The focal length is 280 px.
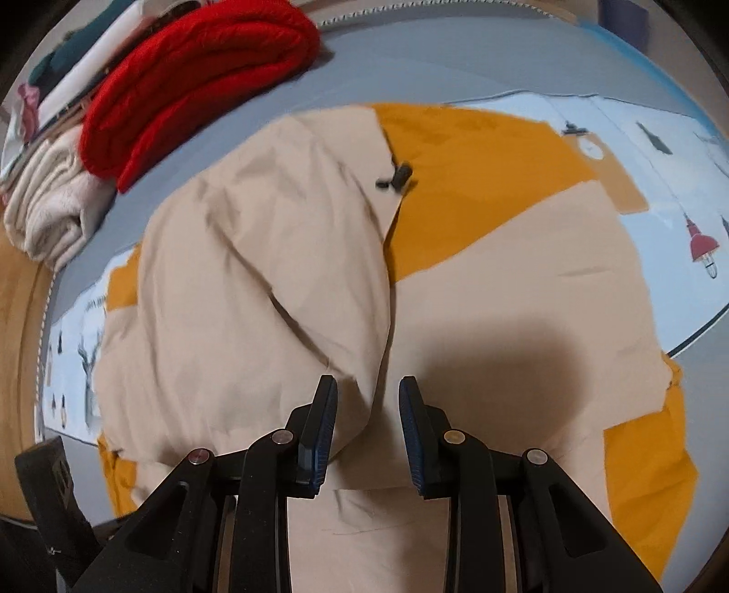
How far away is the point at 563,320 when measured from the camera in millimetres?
146

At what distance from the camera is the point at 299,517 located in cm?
14.7

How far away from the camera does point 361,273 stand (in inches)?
6.41

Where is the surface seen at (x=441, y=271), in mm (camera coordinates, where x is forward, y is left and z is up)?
(181, -50, 25)

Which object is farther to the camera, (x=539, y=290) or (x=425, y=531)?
(x=539, y=290)

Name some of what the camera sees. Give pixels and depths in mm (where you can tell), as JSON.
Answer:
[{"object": "small dark toggle", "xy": [396, 176], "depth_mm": 192}, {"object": "pale blue printed bed cover", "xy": [661, 150]}]

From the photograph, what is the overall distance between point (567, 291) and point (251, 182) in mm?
270

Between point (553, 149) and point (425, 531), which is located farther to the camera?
point (553, 149)

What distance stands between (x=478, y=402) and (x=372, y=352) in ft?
0.22

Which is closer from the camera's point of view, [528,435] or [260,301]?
[528,435]

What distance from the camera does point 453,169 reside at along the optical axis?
203mm

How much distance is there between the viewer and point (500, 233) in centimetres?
17.6

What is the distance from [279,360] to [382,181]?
0.495 feet

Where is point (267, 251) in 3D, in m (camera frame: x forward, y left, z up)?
(0.196, 0.072, 0.043)

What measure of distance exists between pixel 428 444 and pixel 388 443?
80 millimetres

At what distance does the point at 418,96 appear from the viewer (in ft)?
0.88

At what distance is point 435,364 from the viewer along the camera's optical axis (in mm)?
160

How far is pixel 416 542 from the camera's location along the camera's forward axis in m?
0.12
